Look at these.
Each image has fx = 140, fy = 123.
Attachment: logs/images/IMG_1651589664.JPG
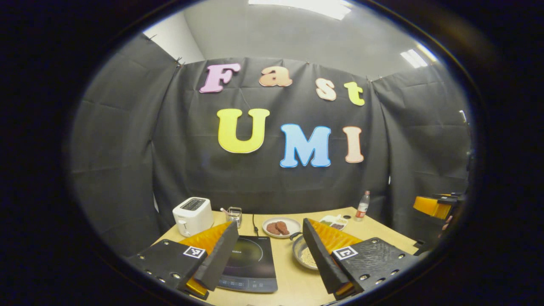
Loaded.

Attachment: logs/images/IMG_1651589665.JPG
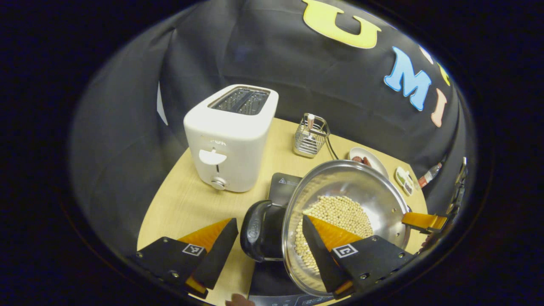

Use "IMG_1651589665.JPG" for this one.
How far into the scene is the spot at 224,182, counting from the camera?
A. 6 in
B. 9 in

B

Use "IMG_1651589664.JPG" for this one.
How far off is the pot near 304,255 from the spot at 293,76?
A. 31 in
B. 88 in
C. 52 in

C

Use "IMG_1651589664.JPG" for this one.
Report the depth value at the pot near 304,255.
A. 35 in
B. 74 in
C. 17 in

C

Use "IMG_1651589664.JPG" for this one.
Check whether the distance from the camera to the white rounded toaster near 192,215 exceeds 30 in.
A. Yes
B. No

B

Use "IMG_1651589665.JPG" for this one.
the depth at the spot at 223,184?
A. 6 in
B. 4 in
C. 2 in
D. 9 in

D

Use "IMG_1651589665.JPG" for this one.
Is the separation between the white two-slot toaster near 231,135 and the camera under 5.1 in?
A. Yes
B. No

B

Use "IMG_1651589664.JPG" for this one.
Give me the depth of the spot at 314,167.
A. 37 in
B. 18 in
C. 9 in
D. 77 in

A

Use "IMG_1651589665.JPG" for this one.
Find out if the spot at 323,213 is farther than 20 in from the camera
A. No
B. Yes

A

